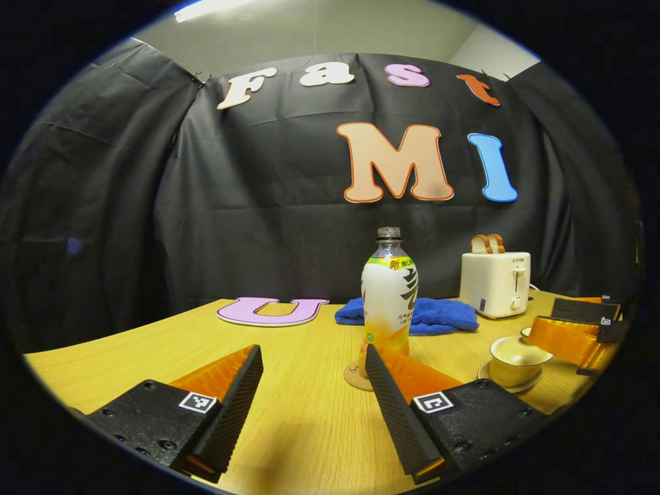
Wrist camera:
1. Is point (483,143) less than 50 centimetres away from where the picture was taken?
nope
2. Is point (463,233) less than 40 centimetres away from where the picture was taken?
nope
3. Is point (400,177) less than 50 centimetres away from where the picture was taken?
nope
